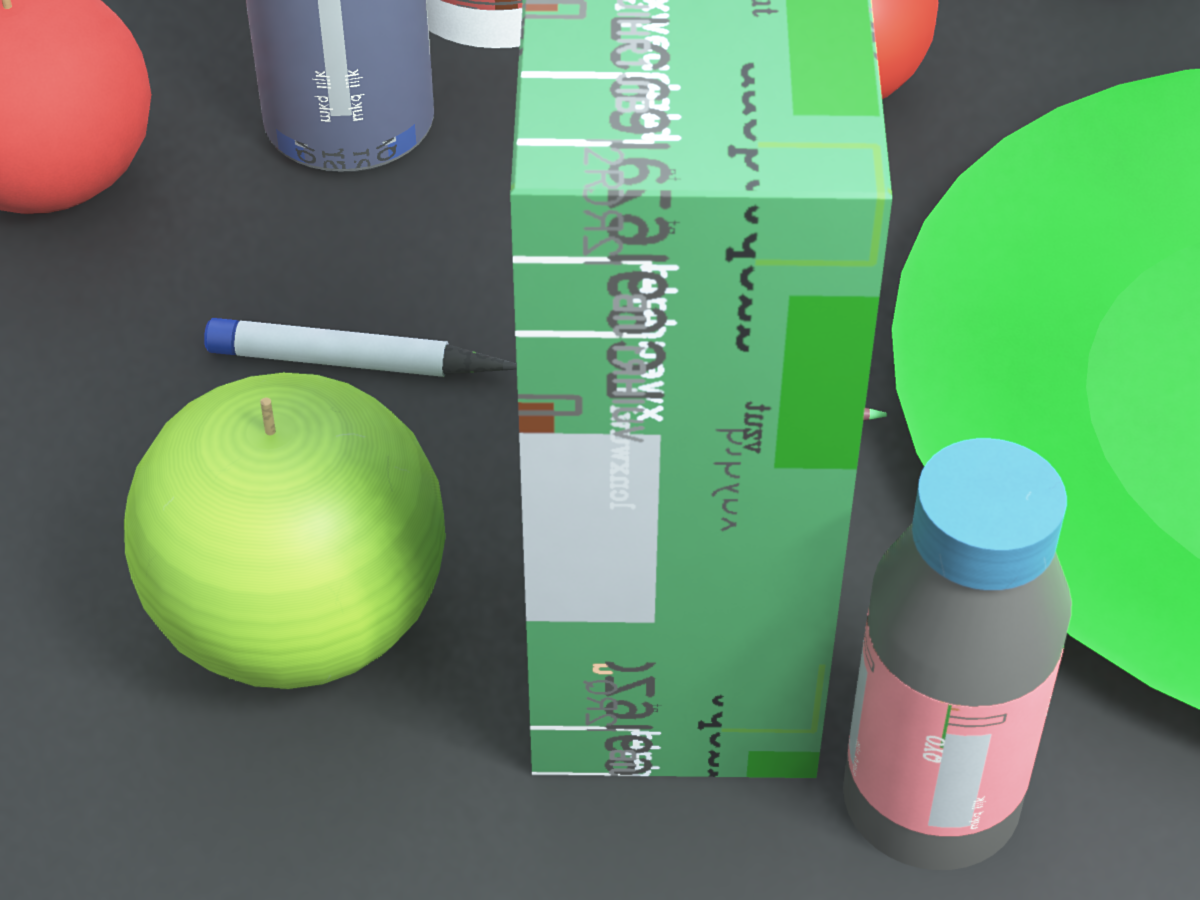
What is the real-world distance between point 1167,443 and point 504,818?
0.695ft

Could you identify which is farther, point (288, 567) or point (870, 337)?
point (288, 567)

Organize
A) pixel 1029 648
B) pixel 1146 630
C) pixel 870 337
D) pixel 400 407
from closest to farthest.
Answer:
pixel 870 337 < pixel 1029 648 < pixel 1146 630 < pixel 400 407

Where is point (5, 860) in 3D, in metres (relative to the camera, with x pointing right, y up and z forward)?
(-0.140, -0.096, 0.532)

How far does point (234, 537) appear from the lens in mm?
516

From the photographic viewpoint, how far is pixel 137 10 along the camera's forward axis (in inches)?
29.43

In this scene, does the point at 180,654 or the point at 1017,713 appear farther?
the point at 180,654

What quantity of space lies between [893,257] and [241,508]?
238mm

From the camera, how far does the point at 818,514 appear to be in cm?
47.3

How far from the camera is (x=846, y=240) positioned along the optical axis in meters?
0.41

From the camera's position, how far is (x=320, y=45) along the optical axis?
653 millimetres

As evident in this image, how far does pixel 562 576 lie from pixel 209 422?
99 mm

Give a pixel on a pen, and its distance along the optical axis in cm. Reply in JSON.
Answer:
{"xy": [345, 349], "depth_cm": 63.2}

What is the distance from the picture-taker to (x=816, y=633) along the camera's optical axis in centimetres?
50.4

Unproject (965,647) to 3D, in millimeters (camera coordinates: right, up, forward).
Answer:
(76, -41, 471)

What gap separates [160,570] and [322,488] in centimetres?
4.3

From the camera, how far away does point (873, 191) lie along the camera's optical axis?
0.41 meters

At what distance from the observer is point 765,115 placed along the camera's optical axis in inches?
16.59
